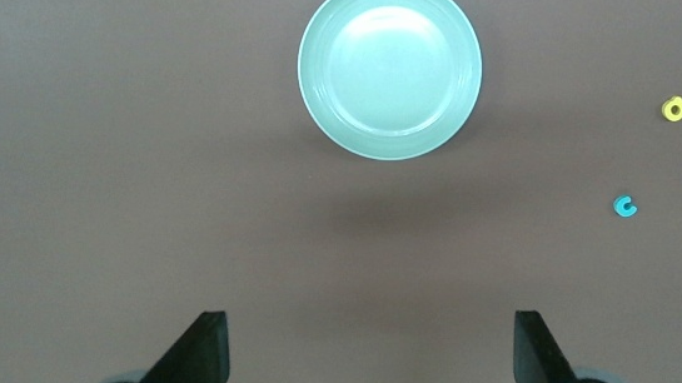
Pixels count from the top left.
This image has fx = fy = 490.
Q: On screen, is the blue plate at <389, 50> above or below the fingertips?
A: above
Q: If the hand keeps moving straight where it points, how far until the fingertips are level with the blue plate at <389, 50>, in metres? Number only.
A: 0.382
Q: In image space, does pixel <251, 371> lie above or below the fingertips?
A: below
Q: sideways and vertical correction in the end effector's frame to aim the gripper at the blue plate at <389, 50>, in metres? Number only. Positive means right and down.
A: -0.005, -0.125
